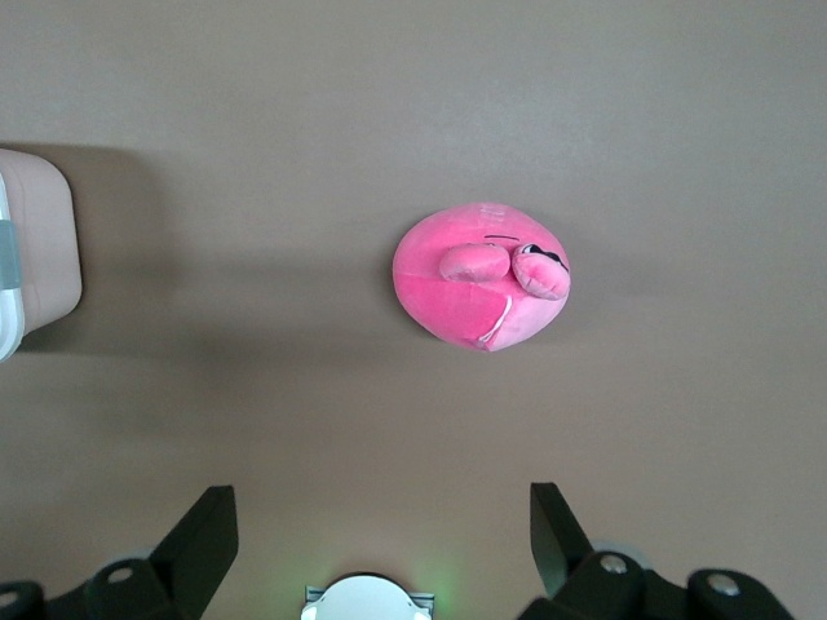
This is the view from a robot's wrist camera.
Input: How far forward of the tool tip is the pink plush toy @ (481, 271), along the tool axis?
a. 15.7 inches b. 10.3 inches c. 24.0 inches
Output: b. 10.3 inches
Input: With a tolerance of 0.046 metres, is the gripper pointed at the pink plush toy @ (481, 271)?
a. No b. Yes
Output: a. No
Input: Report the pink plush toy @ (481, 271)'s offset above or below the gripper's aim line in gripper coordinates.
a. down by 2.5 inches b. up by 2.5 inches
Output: b. up by 2.5 inches
